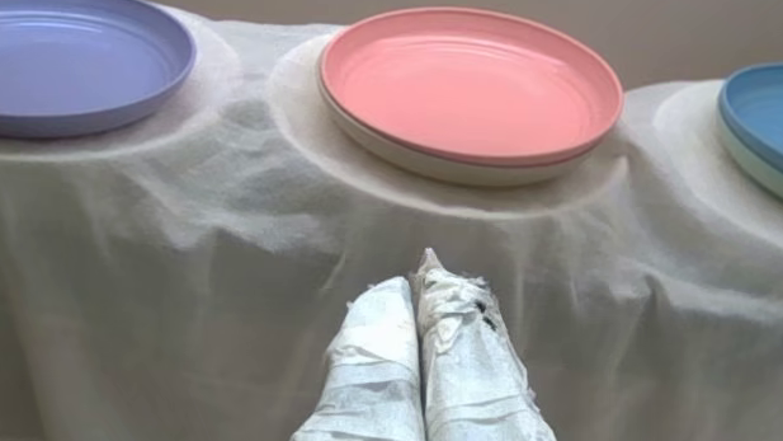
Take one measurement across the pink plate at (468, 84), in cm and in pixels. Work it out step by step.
Actual size ~ 19.6 cm
Opposite edges: (323, 52), (617, 117)
Apparent size = sqrt((617 - 323)**2 + (117 - 52)**2) = 301 px
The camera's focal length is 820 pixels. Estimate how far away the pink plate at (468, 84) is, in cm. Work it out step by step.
Depth = focal length * actual size / apparent size = 820 * 19.6 / 301 = 53.4 cm
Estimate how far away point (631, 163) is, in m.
0.530
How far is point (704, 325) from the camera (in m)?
0.479
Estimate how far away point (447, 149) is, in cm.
46.8
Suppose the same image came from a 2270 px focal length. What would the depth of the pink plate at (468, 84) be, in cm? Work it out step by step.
Depth = focal length * actual size / apparent size = 2270 * 19.6 / 301 = 147.8 cm
